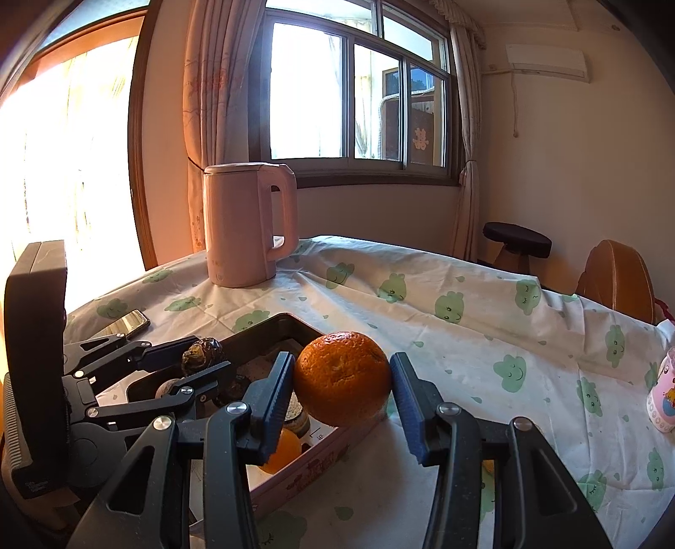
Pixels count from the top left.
which is smaller irl, the orange @ x=341, y=372 or the pink kettle @ x=242, y=252
The orange
vertically in the picture, does the pink kettle @ x=242, y=252 go down or up to reach the orange @ x=341, y=372?
Down
The pink kettle @ x=242, y=252 is fixed. To meet it, should the orange @ x=341, y=372 go farther from the camera or closer to the camera? Reply with one of those two words.
Farther
